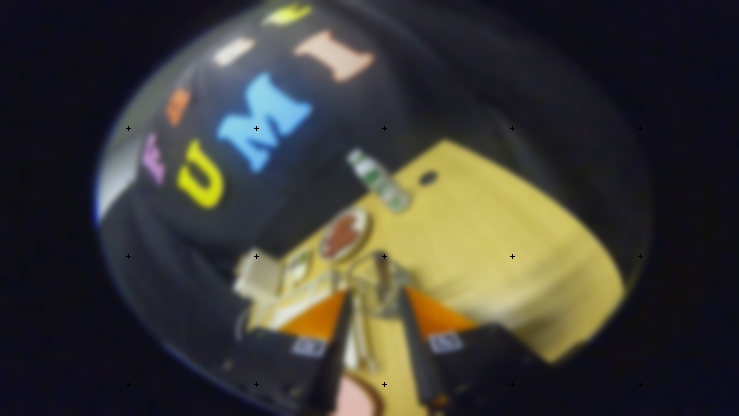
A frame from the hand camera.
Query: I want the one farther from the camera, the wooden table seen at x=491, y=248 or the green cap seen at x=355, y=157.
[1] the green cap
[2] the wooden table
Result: 1
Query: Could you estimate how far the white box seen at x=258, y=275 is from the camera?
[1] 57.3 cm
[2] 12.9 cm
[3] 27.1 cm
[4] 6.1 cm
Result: 1
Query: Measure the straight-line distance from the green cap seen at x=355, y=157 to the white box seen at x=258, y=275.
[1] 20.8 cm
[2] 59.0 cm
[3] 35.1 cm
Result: 2
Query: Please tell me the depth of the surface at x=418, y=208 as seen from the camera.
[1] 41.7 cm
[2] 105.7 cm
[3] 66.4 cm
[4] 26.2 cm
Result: 1
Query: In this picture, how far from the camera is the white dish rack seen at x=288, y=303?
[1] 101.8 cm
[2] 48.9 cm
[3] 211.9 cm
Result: 2
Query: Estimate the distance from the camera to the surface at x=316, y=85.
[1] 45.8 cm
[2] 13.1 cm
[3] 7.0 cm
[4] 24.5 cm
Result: 1
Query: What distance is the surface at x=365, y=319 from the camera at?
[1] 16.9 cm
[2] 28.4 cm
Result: 2
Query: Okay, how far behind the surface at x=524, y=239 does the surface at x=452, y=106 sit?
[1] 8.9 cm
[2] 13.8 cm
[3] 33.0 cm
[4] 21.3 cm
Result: 3
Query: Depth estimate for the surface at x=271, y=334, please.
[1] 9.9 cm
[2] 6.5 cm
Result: 2
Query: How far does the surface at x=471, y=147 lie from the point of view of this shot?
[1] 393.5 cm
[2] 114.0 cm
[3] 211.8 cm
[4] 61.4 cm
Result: 4
